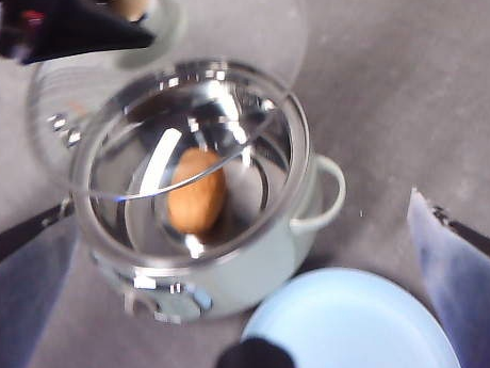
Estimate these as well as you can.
Q: 13 cm forward along the gripper axis — would that still leave it short of the potato located at (195, 192)? (yes/no)
A: yes
Q: How far do I shift left or right to line up with the potato located at (195, 192), in cm?
A: left 5 cm
